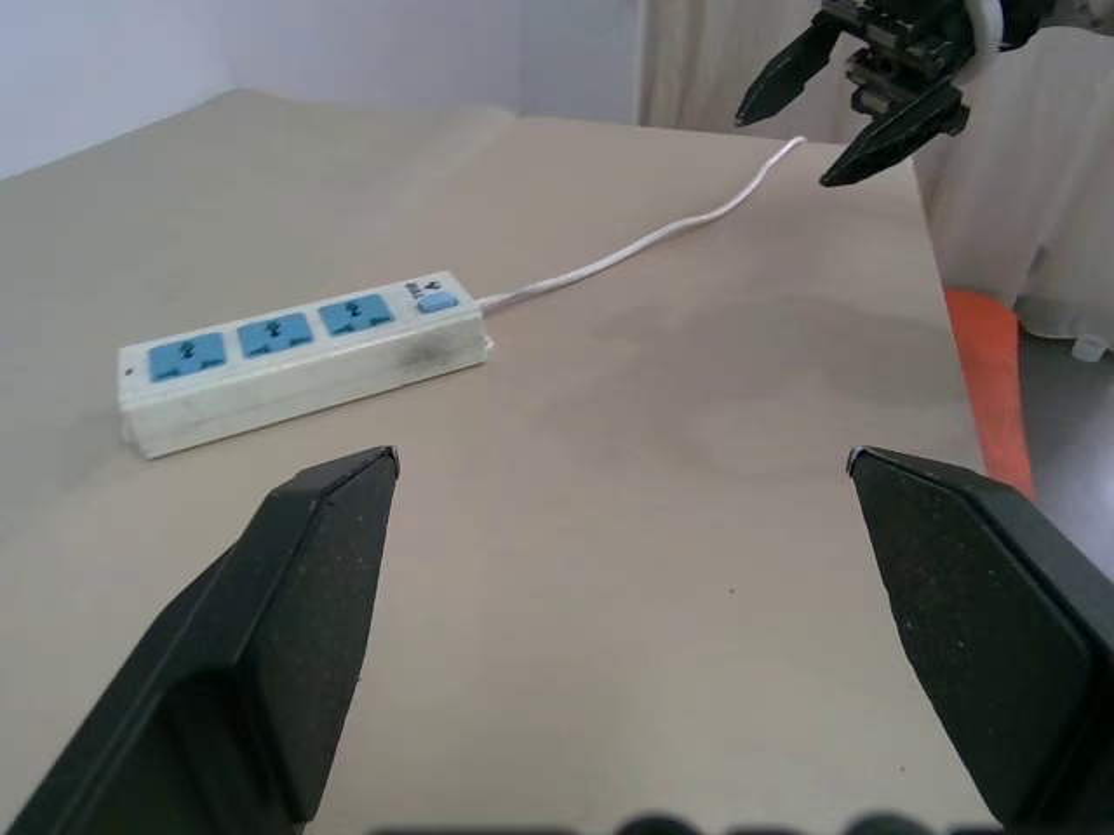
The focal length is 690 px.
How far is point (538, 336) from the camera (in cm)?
39.9
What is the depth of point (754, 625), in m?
0.246
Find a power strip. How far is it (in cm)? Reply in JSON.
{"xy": [211, 383], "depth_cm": 31.2}
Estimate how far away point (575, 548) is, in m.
0.274
